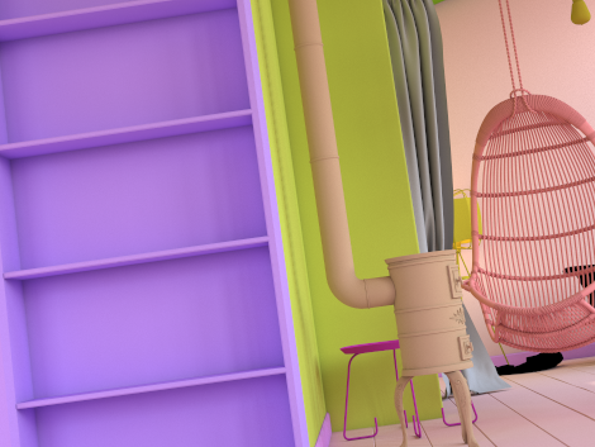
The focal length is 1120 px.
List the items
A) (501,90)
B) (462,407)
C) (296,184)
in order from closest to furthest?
1. (462,407)
2. (296,184)
3. (501,90)

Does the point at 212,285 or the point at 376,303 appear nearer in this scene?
the point at 212,285

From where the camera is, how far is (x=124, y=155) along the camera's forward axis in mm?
4347

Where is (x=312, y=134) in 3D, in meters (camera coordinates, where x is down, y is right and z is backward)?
(-0.38, 0.06, -4.84)

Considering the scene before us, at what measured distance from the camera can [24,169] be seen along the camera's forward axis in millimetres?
4368

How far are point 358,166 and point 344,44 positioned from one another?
699 millimetres

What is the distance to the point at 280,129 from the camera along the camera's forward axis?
5.44 metres

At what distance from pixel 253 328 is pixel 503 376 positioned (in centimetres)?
459

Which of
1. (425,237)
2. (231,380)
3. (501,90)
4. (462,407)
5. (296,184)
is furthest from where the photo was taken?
(501,90)

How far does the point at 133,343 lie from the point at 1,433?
1.89ft

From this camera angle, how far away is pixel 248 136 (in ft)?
14.2

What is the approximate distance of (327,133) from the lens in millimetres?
4831

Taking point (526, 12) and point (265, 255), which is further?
point (526, 12)

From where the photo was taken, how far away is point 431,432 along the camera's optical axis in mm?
5531

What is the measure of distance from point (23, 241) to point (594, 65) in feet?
21.1

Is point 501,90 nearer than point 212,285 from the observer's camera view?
No

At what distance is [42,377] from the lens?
14.1 feet

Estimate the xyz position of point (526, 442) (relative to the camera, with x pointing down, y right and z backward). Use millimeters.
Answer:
(903, 946, -4705)

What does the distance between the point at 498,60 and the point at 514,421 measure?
4.71m

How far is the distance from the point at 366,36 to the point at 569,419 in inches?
94.3

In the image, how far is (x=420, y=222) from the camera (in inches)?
294

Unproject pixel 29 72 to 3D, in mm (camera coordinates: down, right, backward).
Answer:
(-594, -1054, -4396)

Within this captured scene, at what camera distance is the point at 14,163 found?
4.37 meters
